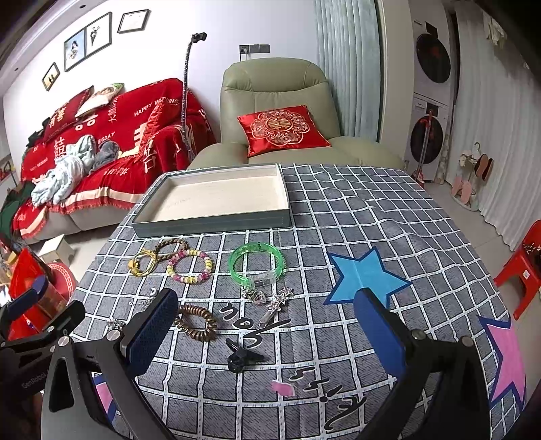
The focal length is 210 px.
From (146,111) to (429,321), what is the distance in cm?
186.4

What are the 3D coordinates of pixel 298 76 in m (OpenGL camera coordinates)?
(0.225, 1.040, -1.103)

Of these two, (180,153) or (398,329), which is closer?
(398,329)

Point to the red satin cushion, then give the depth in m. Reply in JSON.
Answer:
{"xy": [282, 130], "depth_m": 0.966}

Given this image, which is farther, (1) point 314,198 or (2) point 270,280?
(1) point 314,198

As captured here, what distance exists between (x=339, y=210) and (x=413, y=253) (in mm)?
165

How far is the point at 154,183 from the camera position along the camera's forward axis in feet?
1.739

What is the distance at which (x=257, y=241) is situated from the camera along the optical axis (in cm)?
32.9

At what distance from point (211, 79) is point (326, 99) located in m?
0.958

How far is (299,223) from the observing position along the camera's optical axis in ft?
1.175

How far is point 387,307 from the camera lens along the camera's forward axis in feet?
0.714

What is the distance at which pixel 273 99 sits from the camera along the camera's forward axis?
1.140 m

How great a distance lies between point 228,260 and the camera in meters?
0.284

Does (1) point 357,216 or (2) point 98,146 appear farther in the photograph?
(2) point 98,146

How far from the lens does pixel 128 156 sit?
1.190m

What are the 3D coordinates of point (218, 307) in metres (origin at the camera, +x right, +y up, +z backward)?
(-0.057, -0.093, -0.240)

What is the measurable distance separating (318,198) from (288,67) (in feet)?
4.010

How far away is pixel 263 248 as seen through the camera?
1.022 ft
